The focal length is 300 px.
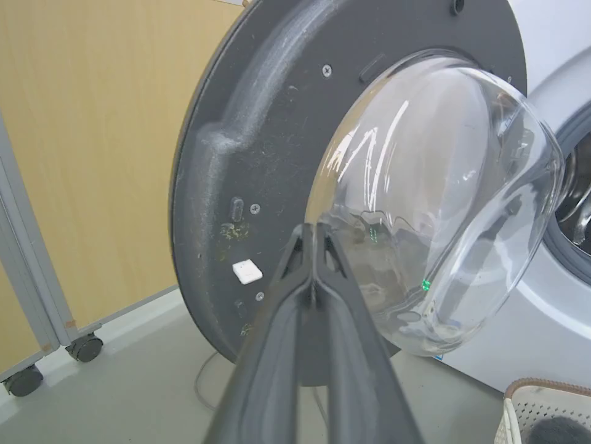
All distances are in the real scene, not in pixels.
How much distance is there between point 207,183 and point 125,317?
28.67 inches

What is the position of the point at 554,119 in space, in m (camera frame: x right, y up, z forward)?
(0.380, 0.150, 0.400)

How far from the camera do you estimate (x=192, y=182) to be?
20.2cm

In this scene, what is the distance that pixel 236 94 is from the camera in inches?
7.87

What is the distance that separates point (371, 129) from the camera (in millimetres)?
223

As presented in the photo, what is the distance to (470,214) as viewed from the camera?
0.764 feet

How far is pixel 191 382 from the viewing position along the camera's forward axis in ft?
2.199

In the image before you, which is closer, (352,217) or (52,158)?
(352,217)

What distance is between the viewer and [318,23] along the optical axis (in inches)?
7.69

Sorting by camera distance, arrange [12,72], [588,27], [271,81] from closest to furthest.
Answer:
1. [271,81]
2. [588,27]
3. [12,72]

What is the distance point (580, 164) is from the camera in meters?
0.653

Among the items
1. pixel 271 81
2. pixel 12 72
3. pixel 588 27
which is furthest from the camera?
pixel 12 72

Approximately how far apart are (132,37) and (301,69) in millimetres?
565

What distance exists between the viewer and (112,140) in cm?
62.6

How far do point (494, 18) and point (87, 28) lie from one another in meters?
0.633

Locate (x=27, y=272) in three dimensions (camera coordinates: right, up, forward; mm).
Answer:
(-500, -95, 590)

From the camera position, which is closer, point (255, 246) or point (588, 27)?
point (255, 246)

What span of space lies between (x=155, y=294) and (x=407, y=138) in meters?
0.773

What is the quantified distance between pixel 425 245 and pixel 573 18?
0.400 metres

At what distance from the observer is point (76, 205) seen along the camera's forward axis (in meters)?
0.614

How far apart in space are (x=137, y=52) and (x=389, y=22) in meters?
0.575

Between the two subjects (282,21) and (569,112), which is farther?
(569,112)

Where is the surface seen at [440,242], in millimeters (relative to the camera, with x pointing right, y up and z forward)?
(114, -16, 229)
